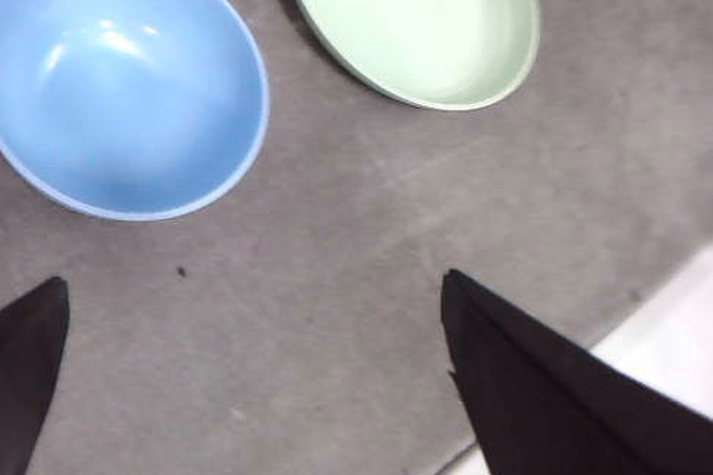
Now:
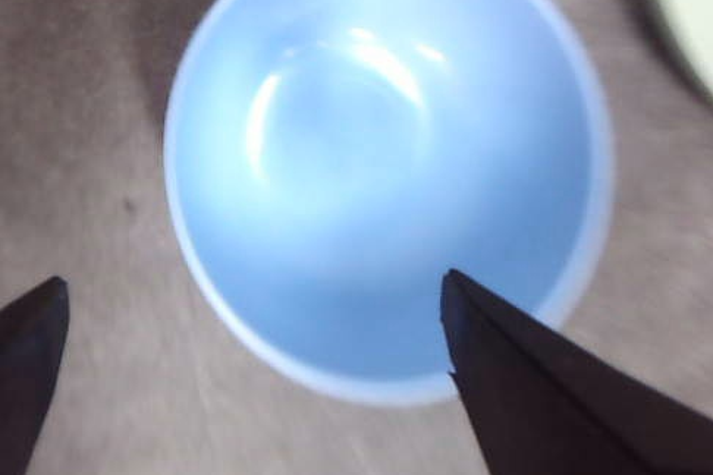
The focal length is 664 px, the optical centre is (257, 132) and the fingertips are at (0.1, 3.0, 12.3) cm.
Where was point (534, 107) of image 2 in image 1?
[226, 64]
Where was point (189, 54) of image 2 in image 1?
out of view
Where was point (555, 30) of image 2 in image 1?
[227, 11]
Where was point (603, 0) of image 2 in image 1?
[280, 22]
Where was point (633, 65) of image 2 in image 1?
[307, 61]
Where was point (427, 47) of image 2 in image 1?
[154, 33]
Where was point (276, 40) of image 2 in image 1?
[48, 28]
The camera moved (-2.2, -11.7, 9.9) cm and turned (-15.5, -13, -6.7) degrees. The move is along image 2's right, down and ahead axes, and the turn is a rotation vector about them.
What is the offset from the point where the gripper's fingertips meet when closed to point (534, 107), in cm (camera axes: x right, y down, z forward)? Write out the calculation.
In image 1: (226, 64)
Lens distortion: small
With the camera's turn undone = (226, 64) rotated by (15.5, 13, 6.7) degrees = (402, -125)
Disparity in y = -125 - 107 = -232 px
Pixels from centre = -125 - 132 = -257 px
Depth = (focal length · move down - pixels from centre · move ahead) / disparity = (664 · (-11.7) - (-257) · 9.9) / (-232) = (-7768.8 - (-2544.3)) / (-232) = -5224.5 / (-232) = 22.5 cm
Right of the camera = (x - centre x) · depth / focal length = (534 - 257) · 22.5 / 664 = 9.4 cm
Down from the camera = (y - centre y) · depth / focal length = (107 - 132) · 22.5 / 664 = -0.8 cm
From the fingertips = (right, down, depth) - fingertips = (9.4, -0.8, 22.5) - (0.1, 3.0, 12.3) = (9.3, -3.8, 10.2) cm
Between the fingers? no
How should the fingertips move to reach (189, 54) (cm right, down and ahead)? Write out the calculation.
In image 1: out of view, so can't triangulate
Depth ≈ 18.5 cm
Right of the camera = (x - centre x) · depth / focal length = (189 - 257) · 18.5 / 664 = -1.9 cm
Down from the camera = (y - centre y) · depth / focal length = (54 - 132) · 18.5 / 664 = -2.2 cm
From the fingertips = (right, down, depth) - fingertips = (-1.9, -2.2, 18.5) - (0.1, 3.0, 12.3) = (-2.0, -5.2, 6.2) cm
Between the fingers? no
